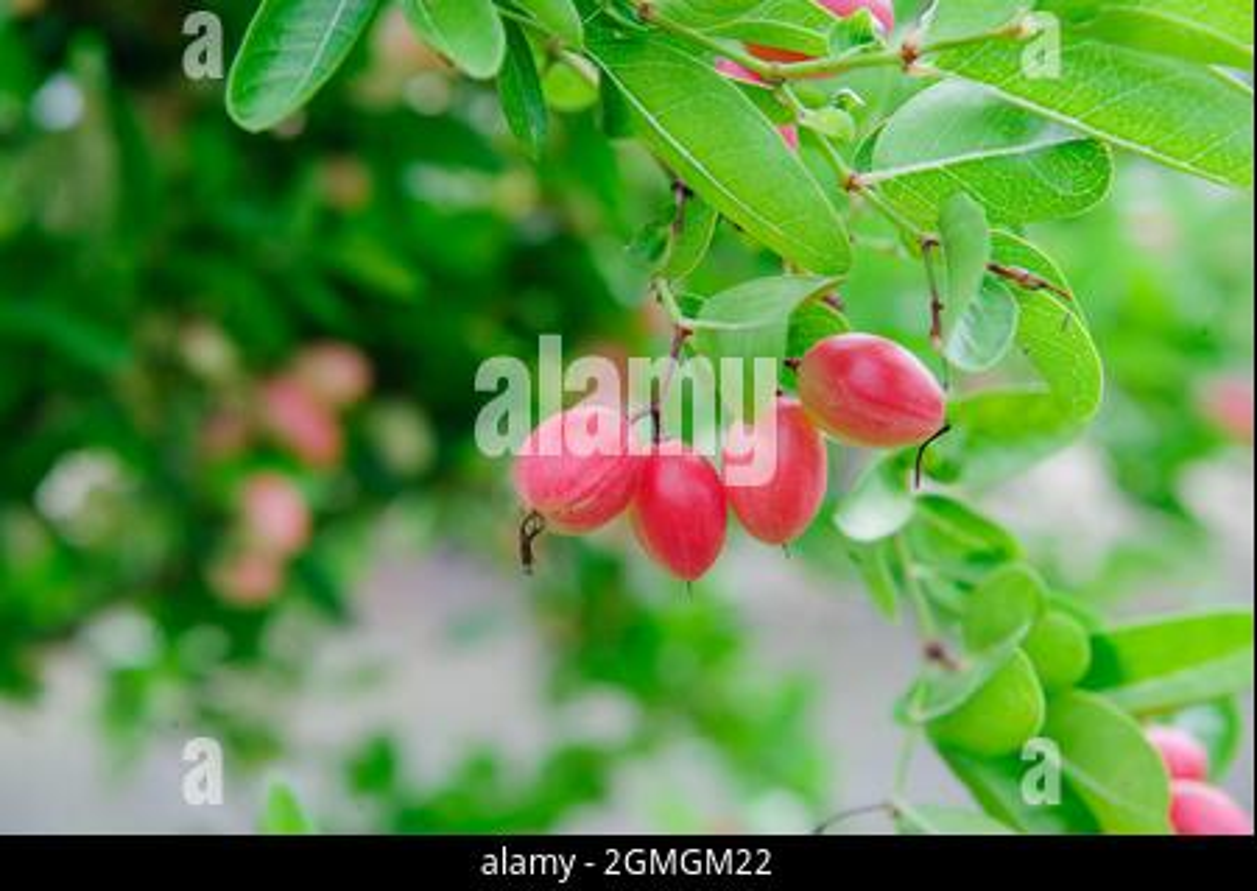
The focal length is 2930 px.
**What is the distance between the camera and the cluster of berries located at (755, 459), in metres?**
about 0.433 m

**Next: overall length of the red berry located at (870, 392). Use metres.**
about 0.022 m

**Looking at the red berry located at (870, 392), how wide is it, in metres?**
about 0.015 m

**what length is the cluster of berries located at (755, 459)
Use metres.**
about 0.064 m

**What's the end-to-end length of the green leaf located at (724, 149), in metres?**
about 0.050 m

